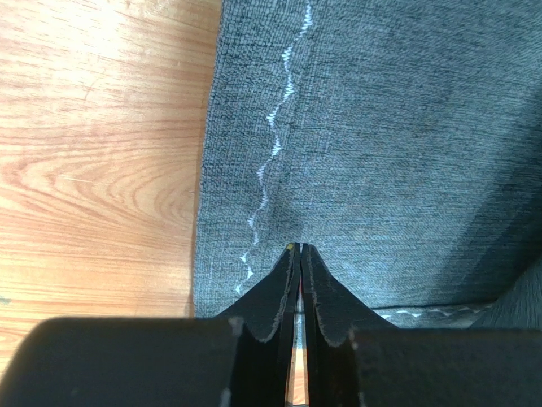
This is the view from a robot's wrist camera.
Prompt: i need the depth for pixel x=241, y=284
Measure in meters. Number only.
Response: 0.170

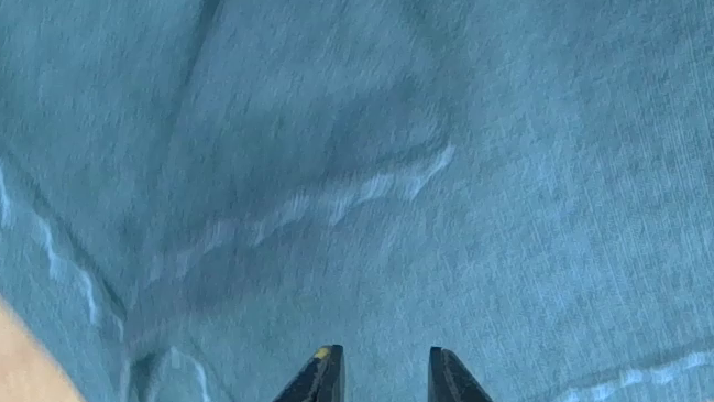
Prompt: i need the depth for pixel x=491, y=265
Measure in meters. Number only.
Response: 0.248

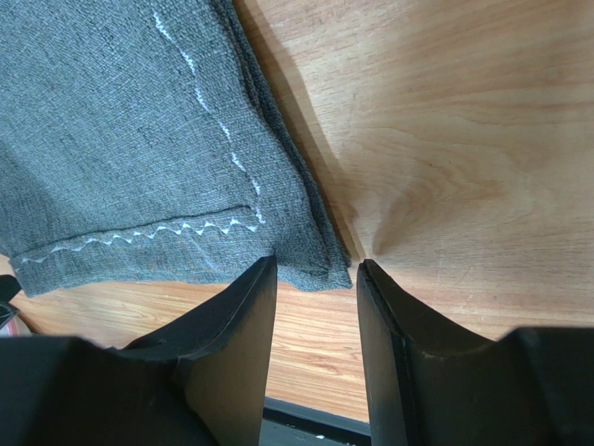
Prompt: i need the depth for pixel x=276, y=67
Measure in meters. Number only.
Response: 0.120

